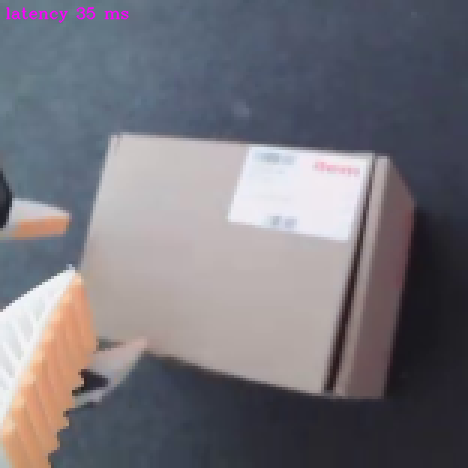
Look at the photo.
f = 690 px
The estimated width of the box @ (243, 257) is 12.5 cm.
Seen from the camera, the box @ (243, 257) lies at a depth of 35.8 cm.
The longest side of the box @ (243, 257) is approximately 19.5 cm.
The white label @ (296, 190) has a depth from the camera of 36.0 cm.
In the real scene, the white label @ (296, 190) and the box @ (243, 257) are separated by 4.5 cm, point to point.
